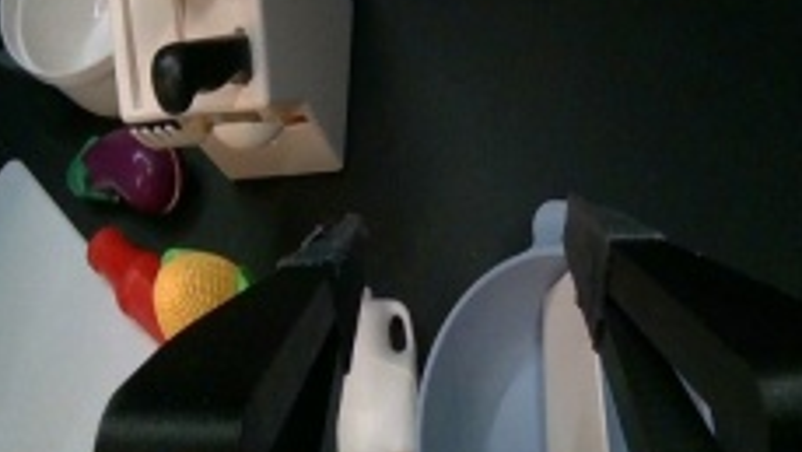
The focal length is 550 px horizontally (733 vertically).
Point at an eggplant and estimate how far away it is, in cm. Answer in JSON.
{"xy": [134, 166], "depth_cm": 36.6}
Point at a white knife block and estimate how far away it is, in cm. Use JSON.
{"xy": [239, 19], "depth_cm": 25.9}
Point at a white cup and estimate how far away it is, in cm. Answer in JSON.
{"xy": [376, 390], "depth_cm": 29.2}
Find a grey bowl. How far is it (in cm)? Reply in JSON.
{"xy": [516, 439], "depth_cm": 28.9}
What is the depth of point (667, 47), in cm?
35.2
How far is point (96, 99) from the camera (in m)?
0.400
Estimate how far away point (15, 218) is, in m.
0.412
